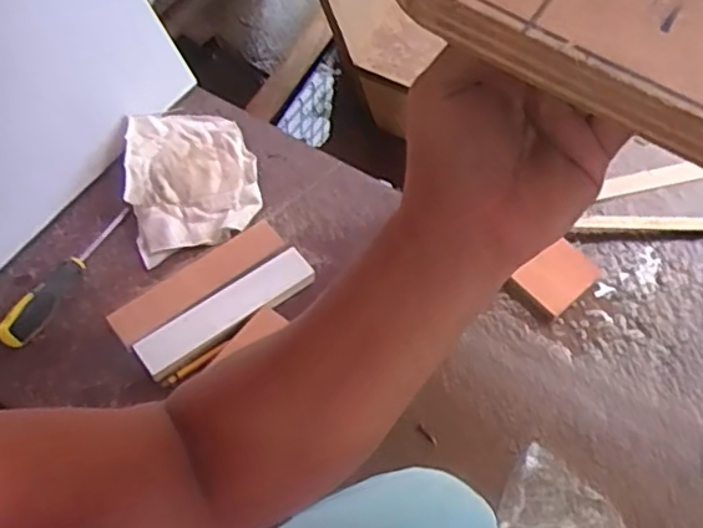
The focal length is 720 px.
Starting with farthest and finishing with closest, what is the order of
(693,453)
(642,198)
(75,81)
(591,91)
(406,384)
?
(642,198)
(693,453)
(75,81)
(406,384)
(591,91)

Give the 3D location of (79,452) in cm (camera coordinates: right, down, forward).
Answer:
(-12.7, 8.8, 33.8)

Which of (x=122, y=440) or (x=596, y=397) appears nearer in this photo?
(x=122, y=440)

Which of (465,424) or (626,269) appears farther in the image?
(626,269)

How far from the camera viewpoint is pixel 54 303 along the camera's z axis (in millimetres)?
762

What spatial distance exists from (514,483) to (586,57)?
2.939 ft

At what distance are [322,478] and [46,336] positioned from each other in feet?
1.559

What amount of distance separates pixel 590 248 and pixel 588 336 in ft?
0.551

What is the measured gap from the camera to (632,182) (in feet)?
4.318

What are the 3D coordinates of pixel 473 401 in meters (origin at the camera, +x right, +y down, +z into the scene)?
(0.183, 0.208, 1.090)

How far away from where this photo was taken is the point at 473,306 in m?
0.340

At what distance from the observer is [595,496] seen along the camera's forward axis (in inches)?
40.81

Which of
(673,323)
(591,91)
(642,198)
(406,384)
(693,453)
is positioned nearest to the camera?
(591,91)

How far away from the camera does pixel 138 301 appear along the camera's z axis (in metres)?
0.764

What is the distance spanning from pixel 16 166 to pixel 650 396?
939mm

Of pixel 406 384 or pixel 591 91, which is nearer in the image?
pixel 591 91

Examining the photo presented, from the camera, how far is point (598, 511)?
3.364ft

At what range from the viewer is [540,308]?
117.7 centimetres

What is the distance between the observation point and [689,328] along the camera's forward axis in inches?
45.98

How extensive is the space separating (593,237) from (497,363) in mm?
300

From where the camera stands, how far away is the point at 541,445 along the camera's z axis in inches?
42.02

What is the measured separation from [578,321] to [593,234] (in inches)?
6.76

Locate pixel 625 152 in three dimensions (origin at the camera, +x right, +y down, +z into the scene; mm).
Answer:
(509, -207, 1343)
